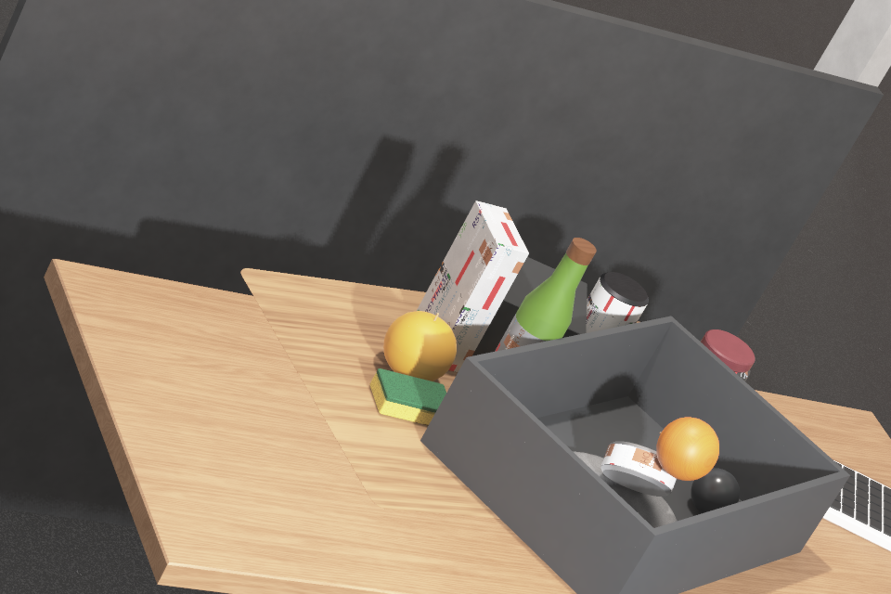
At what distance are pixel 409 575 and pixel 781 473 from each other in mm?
593

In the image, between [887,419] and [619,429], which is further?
[887,419]

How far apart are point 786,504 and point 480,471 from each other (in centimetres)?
35.9

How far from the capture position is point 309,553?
2829 millimetres

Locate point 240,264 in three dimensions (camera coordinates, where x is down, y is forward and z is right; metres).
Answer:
(-0.042, 3.593, -0.264)

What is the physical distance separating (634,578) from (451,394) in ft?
0.96

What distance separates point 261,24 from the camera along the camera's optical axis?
3.38m

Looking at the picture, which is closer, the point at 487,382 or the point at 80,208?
the point at 487,382

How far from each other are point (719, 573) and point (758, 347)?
203.6cm

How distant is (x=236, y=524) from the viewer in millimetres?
2813

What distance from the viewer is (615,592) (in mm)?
2959

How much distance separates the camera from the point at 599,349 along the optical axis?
10.679ft

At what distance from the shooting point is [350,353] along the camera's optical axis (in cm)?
319.5

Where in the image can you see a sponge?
(406,396)

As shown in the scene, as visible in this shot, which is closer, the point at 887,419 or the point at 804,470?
the point at 804,470

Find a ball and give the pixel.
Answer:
[715, 490]

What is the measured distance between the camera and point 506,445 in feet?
9.94

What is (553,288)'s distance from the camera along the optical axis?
3.16m

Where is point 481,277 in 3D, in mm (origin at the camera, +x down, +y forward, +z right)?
(-22, 3193, 41)
